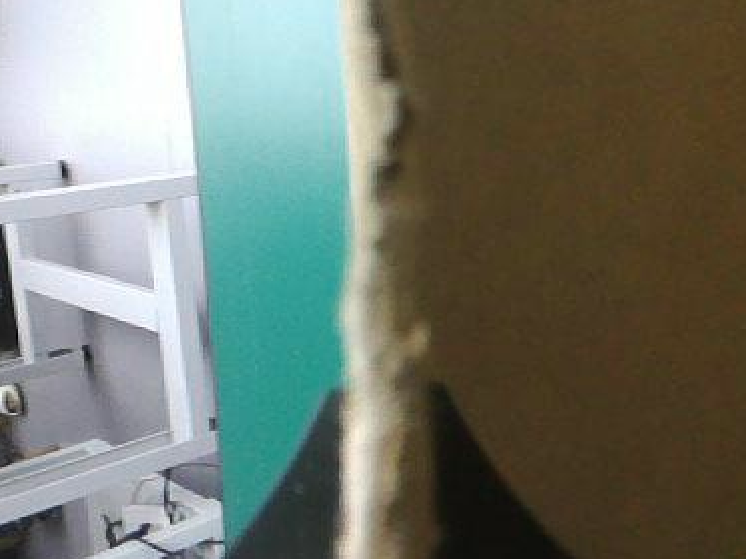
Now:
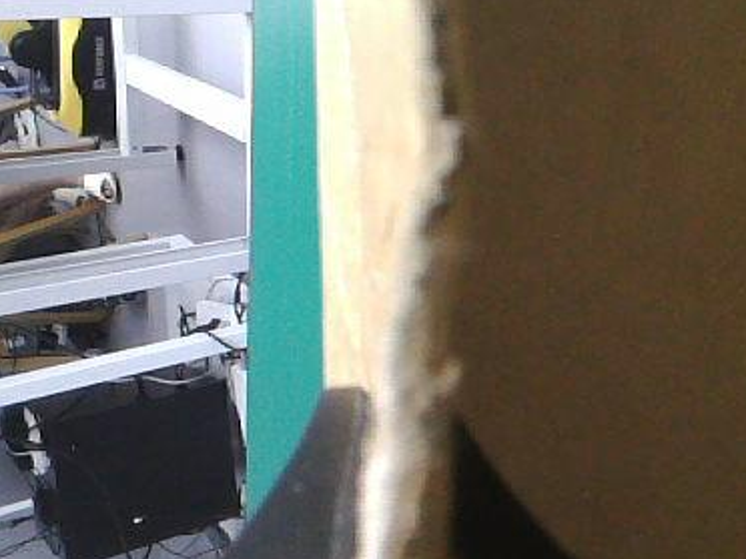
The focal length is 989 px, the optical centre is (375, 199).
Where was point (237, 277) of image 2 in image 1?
[164, 475]
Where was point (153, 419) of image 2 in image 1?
out of view
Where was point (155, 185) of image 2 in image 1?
[62, 391]
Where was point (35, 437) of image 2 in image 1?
out of view
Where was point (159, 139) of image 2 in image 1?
[64, 341]
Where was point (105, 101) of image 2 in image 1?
[2, 310]
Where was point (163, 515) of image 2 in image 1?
out of view
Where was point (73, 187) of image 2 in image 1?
out of view
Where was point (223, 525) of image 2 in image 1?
out of view
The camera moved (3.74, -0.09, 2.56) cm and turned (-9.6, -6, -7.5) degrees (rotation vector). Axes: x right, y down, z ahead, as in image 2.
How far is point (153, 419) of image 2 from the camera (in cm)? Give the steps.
Match in image 1: out of view, so can't triangulate
Depth ~ 238.6 cm
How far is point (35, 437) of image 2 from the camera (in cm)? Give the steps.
Match in image 1: out of view, so can't triangulate
Depth ~ 223.4 cm
